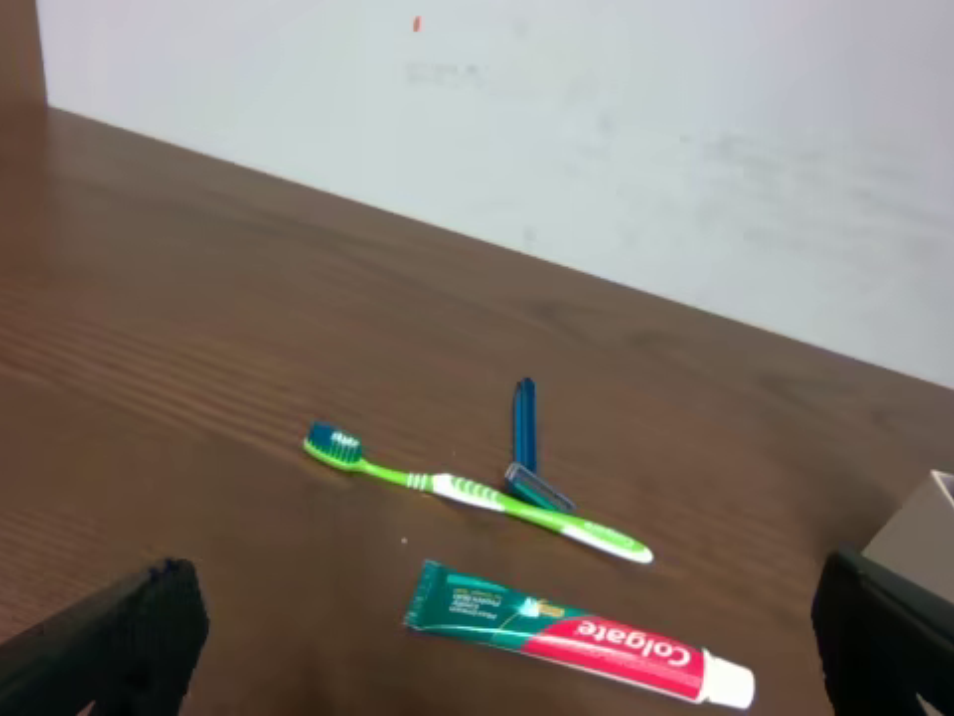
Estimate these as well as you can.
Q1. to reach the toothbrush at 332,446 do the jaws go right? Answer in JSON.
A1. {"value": false}

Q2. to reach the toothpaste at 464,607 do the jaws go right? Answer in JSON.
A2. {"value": false}

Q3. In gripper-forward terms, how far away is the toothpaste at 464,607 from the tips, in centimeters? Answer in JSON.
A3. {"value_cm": 12.5}

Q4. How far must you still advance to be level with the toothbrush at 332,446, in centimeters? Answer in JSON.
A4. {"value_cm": 20.5}

